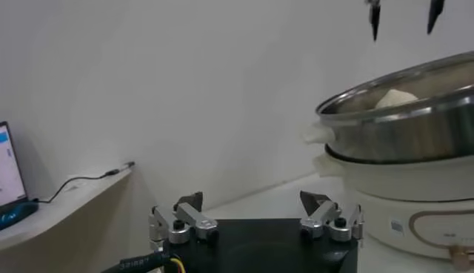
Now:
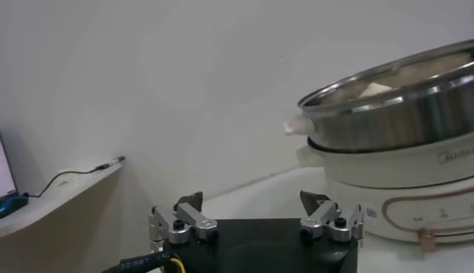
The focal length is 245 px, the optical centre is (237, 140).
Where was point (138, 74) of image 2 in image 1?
[149, 79]
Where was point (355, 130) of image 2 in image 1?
[379, 141]
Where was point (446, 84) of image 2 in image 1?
out of view
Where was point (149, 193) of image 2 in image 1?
[159, 199]
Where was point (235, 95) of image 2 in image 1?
[246, 100]
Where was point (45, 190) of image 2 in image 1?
[56, 195]
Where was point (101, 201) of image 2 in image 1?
[110, 207]
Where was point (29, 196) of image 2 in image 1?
[39, 201]
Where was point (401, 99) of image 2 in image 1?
[429, 109]
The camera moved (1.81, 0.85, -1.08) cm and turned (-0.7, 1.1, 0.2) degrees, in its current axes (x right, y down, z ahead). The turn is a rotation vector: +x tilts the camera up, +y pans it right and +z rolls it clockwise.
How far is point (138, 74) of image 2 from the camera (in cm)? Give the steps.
Match in image 1: (149, 79)
Lens distortion: small
Without the rotation = (149, 79) rotated by (0.7, -1.1, -0.2) degrees = (143, 76)
Parallax in x = 143 - 138 = 5 px, too small to triangulate
Depth by eye ≈ 69.1 cm
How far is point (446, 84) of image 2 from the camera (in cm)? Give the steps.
Match in image 1: out of view, so can't triangulate
Depth by eye ≈ 25.8 cm
